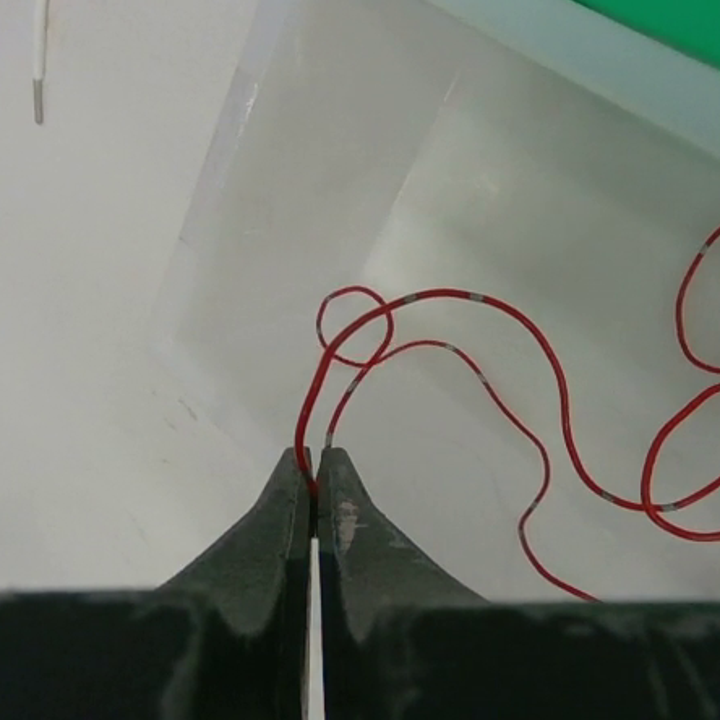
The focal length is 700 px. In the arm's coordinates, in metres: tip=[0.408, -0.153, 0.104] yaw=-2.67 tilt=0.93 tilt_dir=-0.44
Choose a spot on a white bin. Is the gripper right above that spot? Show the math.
White bin: at (424, 166)
Where the gripper would land: (501, 388)
Gap right in the image: about -0.027 m
Gap up in the image: about 0.068 m
Image right, in the arm's axes = (cos(yaw), sin(yaw)) = (cos(-2.67), sin(-2.67)) = (-0.891, -0.454)
Image up, in the arm's axes = (-sin(yaw), cos(yaw)) = (0.454, -0.891)
Move = gap right * image right + gap up * image up = -0.027 * (-0.891, -0.454) + 0.068 * (0.454, -0.891) = (0.055, -0.048) m
Target = tip + move = (0.408, -0.153) + (0.055, -0.048) = (0.463, -0.201) m
Distance to move = sqrt(0.055^2 + (-0.048)^2) = 0.073 m
Lined up (within 0.02 m)? 0.073 >= 0.02, so no
